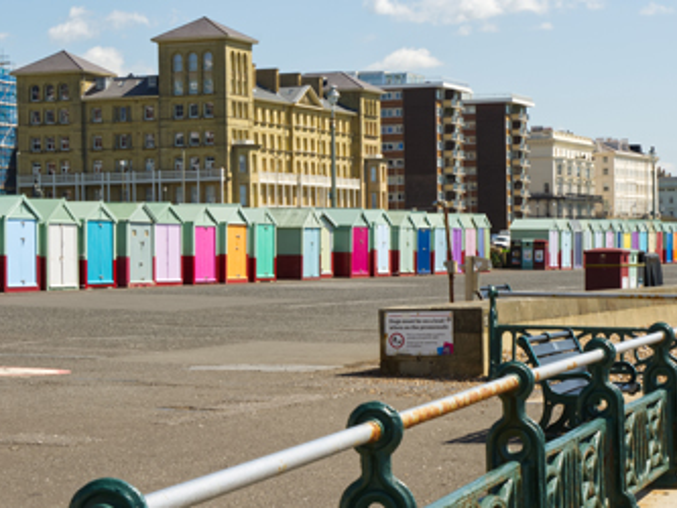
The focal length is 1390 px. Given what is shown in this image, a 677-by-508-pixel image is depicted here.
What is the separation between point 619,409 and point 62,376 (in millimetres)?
9158

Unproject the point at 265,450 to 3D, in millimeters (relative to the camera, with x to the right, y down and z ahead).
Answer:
(-477, 1280, 9083)

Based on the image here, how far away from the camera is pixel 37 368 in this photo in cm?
1516

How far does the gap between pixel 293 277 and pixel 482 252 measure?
1534cm

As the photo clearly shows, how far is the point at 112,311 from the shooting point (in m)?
27.3

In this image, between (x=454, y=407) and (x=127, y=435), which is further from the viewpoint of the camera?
(x=127, y=435)

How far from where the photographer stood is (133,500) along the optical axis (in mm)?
2881

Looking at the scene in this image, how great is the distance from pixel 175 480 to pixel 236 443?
151 cm

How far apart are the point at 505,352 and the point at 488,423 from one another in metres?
5.12

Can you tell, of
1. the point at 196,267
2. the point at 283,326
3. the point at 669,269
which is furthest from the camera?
the point at 669,269

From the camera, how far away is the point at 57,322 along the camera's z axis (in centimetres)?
2404

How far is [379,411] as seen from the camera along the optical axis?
152 inches

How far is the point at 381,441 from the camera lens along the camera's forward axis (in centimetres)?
386

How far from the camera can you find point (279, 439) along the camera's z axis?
9621 mm

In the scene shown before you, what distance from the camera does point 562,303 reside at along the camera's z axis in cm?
1571

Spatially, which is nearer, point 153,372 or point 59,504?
point 59,504

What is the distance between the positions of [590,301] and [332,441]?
13.6 metres

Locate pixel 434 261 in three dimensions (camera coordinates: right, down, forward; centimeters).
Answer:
(414, 31, 6011)

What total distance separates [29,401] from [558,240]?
61.3 meters

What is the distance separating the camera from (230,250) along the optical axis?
46.9 m

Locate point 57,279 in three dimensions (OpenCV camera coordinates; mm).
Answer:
(-7992, 725, 39817)

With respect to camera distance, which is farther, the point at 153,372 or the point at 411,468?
the point at 153,372

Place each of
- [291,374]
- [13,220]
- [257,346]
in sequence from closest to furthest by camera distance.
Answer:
[291,374] < [257,346] < [13,220]
